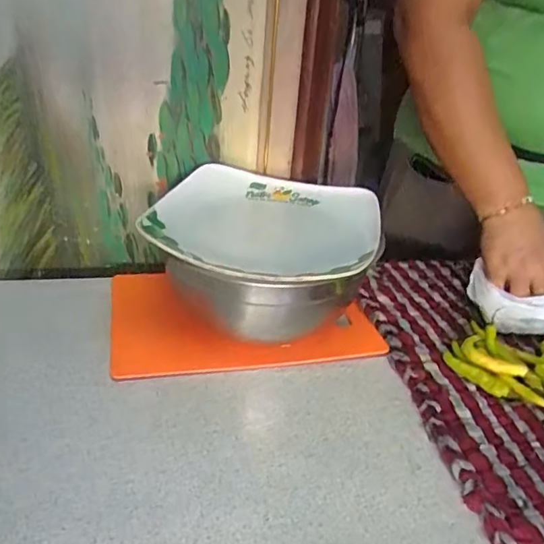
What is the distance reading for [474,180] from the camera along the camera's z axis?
0.609 m

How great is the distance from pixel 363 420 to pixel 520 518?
141mm

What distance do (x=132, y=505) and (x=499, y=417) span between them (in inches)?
12.67

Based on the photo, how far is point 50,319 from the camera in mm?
572

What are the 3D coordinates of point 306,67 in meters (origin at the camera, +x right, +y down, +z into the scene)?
(0.038, -0.227, 0.604)

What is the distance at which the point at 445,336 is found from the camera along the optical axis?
0.570 metres

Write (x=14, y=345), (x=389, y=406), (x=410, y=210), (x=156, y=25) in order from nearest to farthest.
(x=389, y=406) < (x=14, y=345) < (x=156, y=25) < (x=410, y=210)

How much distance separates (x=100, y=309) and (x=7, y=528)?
0.258 metres

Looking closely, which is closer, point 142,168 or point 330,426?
point 330,426

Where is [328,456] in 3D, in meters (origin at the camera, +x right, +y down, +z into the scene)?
(0.047, 0.153, 0.433)

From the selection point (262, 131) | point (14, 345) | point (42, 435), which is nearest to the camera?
point (42, 435)

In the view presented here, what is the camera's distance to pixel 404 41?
0.646 m

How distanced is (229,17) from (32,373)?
0.425 m

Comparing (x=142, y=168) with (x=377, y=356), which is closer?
(x=377, y=356)

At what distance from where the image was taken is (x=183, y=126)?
62.2 cm

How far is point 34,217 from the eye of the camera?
642 mm

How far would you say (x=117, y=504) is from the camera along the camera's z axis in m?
0.374

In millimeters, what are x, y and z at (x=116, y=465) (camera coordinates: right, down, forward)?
(-121, 150, 403)

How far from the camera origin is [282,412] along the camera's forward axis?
1.539 ft

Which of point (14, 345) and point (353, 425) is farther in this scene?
point (14, 345)

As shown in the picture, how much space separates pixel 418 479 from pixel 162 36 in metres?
0.534

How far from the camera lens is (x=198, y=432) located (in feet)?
1.437

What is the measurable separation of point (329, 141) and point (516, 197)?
30.5cm
